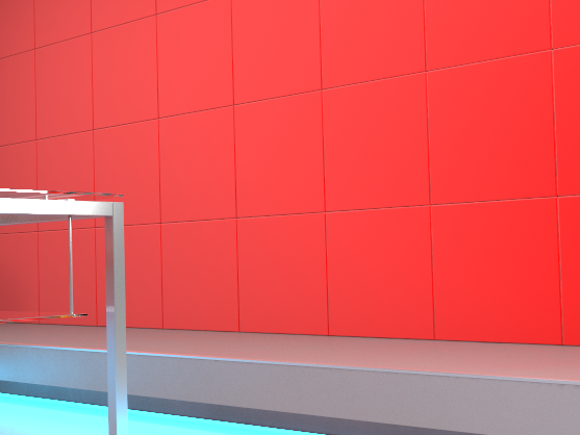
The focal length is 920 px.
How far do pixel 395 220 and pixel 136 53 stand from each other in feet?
5.67

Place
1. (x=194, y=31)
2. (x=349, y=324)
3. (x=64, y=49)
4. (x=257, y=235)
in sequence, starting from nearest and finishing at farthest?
1. (x=349, y=324)
2. (x=257, y=235)
3. (x=194, y=31)
4. (x=64, y=49)

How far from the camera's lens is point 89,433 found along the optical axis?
310cm

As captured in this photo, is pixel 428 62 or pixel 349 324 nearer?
pixel 428 62

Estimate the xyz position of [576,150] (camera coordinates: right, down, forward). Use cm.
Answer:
(95, -22, 304)

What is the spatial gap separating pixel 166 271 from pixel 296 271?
31.8 inches

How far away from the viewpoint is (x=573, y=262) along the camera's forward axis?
305 cm

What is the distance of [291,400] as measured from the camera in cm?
279

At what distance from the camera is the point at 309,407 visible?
2.74 meters

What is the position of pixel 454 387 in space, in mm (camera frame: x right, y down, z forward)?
(434, 449, 2421)

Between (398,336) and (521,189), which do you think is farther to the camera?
(398,336)

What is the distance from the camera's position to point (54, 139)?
4.96 metres

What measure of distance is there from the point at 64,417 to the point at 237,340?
0.71 metres

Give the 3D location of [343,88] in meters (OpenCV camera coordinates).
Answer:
(0.21, -0.51, 3.69)

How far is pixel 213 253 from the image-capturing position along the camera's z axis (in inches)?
164

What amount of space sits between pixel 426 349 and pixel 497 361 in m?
0.44

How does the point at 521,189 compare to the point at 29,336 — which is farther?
the point at 29,336

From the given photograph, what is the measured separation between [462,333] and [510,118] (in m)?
0.79

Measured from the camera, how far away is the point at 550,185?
310 cm

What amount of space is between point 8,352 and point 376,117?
5.79 ft

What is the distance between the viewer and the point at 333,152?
3.72 metres

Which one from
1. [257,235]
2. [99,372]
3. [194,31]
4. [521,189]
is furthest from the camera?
[194,31]

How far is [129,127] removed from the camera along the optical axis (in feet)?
14.9
